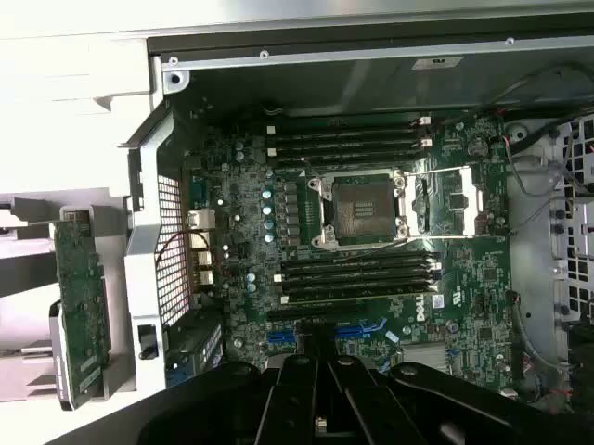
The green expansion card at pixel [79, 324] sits 30.5 cm from the camera.
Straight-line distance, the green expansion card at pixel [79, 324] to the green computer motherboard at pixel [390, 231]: 28.8 cm.
